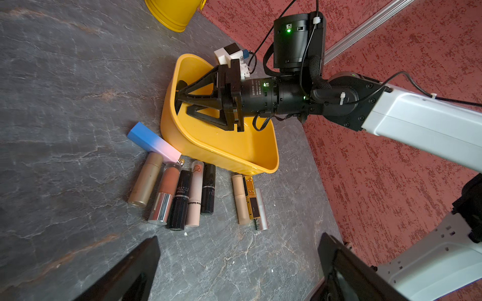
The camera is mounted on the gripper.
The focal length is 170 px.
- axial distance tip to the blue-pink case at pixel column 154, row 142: 5.9 in
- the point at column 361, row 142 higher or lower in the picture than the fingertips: higher
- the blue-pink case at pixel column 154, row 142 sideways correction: 4.6 in to the left
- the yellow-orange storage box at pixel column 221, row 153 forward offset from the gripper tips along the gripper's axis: 6.4 in
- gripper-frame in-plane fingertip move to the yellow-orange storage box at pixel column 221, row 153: 1.0 in to the left, then 1.3 in down
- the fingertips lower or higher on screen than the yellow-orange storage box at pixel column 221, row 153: lower
